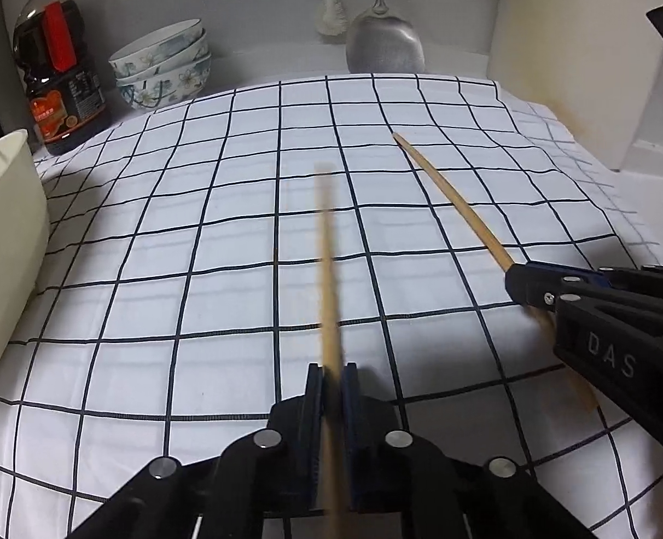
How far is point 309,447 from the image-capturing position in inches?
2.91

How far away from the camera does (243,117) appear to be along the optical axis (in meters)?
0.279

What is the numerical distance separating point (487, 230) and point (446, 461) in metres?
0.149

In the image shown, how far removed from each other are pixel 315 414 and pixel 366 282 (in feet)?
0.269

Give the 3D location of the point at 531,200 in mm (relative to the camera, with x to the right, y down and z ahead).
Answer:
(140, -51, 203)

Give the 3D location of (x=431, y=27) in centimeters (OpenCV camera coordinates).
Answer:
(14.1, -35.1, 37.4)

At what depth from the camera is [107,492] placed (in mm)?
89

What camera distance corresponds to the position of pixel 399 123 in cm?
27.4

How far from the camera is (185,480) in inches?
2.40

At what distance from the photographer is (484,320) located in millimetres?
144

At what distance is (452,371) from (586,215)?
0.173 m

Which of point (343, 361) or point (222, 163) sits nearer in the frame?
point (343, 361)

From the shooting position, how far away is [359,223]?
0.613ft

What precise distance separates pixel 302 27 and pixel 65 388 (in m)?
0.457

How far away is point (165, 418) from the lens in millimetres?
114

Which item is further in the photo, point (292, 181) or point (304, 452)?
point (292, 181)

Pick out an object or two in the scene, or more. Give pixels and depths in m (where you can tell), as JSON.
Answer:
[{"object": "checked cloth", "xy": [222, 263], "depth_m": 0.169}, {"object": "sauce bottle", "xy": [58, 82]}]

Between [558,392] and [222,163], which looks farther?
[222,163]
